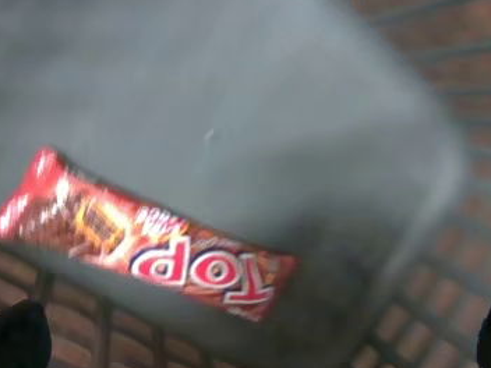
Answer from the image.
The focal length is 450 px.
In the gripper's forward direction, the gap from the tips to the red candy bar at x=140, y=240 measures 5.8 inches.
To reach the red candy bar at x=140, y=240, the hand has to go left.
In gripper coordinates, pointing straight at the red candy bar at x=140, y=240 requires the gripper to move down.
